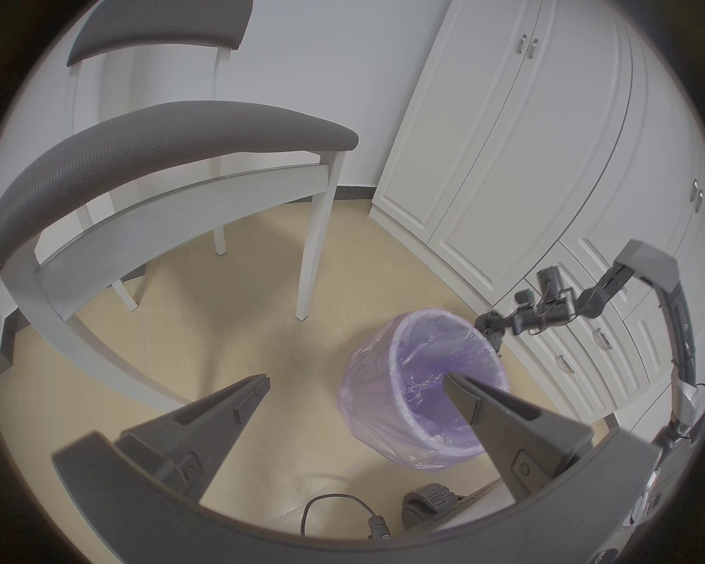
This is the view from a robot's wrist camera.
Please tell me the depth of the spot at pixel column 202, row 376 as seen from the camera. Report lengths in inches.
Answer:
12.4 inches, roughly.
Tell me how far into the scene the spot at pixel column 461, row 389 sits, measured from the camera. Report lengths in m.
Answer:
Maybe 0.070 meters.
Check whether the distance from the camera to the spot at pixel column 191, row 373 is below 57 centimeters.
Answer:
Yes
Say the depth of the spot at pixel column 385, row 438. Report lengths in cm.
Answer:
19.0 centimeters, roughly.
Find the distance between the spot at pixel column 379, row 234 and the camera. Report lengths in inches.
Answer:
About 37.0 inches.
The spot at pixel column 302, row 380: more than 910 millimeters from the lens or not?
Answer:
No
